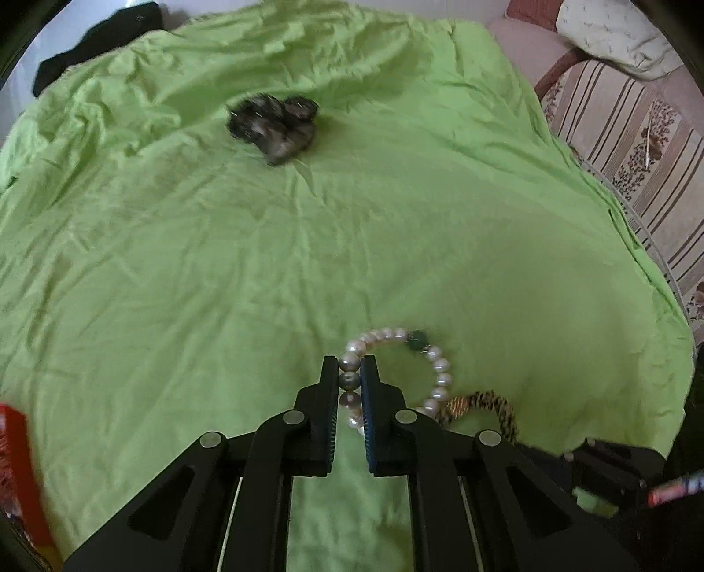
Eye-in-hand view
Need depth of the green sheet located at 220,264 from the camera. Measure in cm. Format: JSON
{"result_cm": 16.8}
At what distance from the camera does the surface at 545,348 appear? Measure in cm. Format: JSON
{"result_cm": 16.5}
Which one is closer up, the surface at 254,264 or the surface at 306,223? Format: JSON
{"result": "surface at 254,264"}
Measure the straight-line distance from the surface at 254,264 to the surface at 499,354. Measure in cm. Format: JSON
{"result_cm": 17.6}
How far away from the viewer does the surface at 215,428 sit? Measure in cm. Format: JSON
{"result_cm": 11.2}
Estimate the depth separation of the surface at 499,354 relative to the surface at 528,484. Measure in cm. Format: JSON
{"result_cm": 11.7}
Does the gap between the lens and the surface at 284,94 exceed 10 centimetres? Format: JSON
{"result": true}
